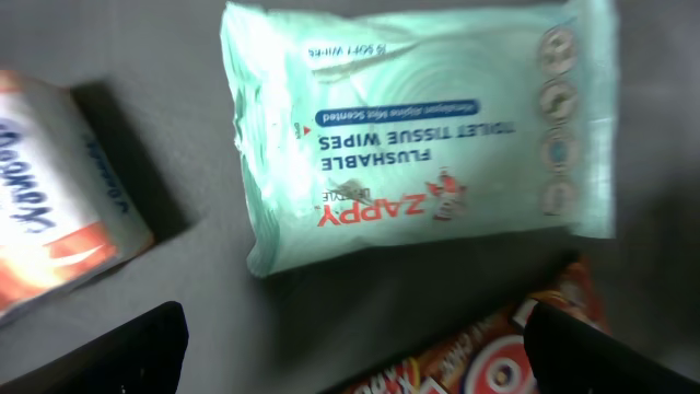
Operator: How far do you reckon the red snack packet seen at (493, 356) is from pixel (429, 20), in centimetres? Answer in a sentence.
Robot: The straight-line distance between the red snack packet seen at (493, 356) and pixel (429, 20) is 11.9 cm.
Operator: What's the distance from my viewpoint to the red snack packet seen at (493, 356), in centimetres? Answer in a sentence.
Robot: In camera coordinates, the red snack packet seen at (493, 356) has a depth of 13.0 cm.
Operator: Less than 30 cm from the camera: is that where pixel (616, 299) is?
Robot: yes
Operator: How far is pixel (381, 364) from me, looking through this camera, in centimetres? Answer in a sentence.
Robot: Along the camera's viewing axis, pixel (381, 364) is 13.5 cm out.
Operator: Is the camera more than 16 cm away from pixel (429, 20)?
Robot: no
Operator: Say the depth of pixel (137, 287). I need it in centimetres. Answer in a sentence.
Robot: The camera is separated from pixel (137, 287) by 11.8 cm.
